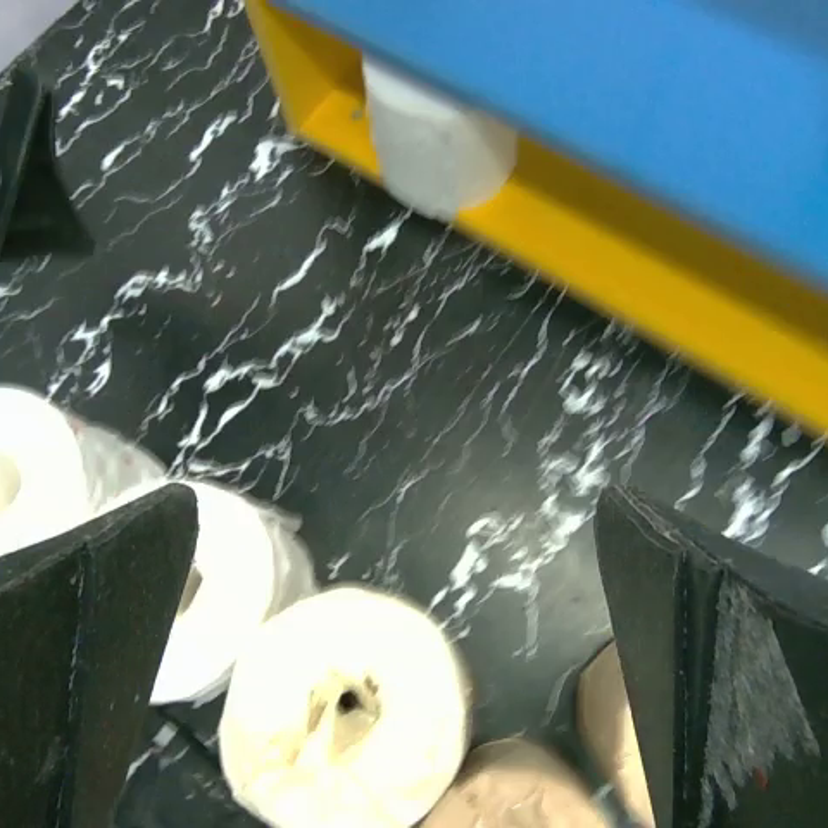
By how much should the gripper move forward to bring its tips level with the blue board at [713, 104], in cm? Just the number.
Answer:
27.7
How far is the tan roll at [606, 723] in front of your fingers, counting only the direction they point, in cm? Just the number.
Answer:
0.8
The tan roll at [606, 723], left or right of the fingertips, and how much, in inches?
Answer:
right 3.5
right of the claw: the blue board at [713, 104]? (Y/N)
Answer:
Y
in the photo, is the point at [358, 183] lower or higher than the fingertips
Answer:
higher
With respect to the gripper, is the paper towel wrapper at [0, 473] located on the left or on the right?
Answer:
left
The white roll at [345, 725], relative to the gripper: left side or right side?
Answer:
left
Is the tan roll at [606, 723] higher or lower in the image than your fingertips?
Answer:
lower
